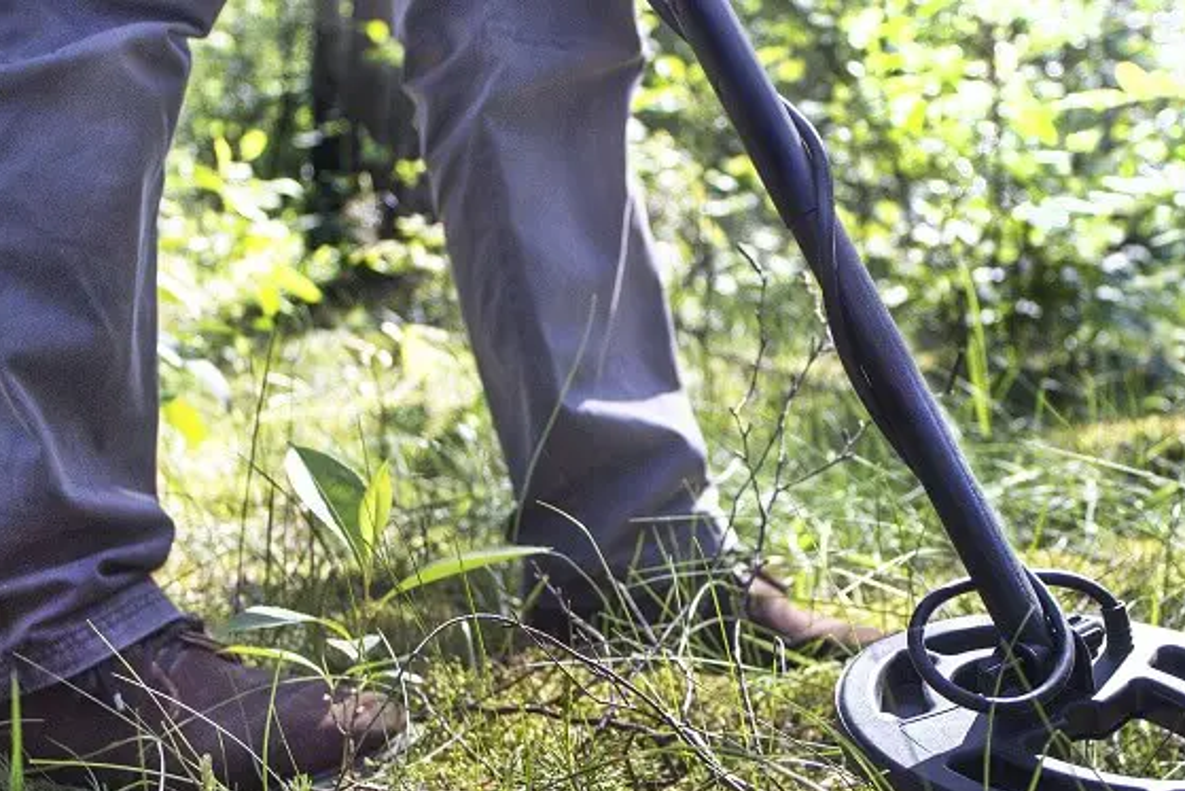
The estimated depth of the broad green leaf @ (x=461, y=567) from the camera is 4.2 ft.
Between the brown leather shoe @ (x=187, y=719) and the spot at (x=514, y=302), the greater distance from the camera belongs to the spot at (x=514, y=302).
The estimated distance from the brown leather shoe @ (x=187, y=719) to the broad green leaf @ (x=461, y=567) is 0.7 ft.
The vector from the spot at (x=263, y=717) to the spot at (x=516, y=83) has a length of 1.5 ft.
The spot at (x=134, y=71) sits 4.7 ft from the camera.
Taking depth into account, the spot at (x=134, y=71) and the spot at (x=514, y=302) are 1.1 ft apart.
